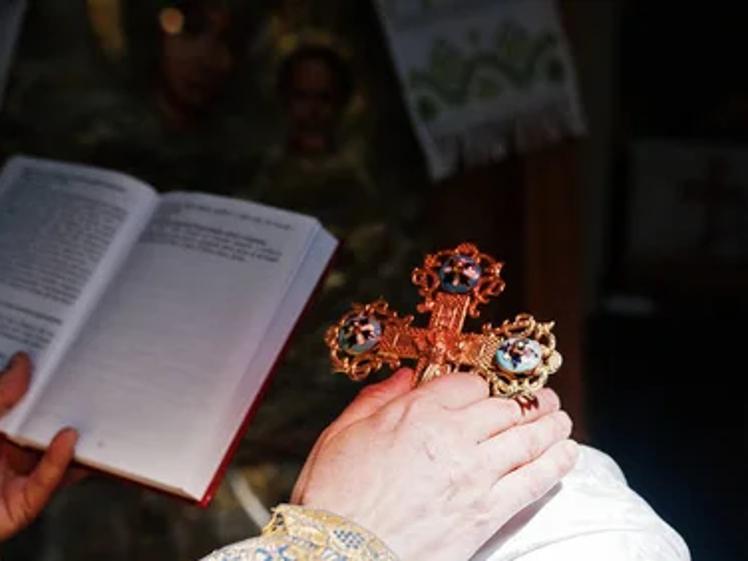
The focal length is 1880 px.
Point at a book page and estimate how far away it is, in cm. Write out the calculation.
Location: (174, 337)
Endpoints: (94, 460), (257, 205)
Span in pixels = √((257 − 94)² + (460 − 205)²) = 303 px
Real span ≈ 18.5 cm
Distance from the camera = focal length × real span / span in pixels = 1880 × 18.5 / 303 = 114.8 cm
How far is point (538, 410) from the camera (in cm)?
95.6
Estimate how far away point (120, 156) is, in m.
1.681
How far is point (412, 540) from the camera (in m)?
0.904
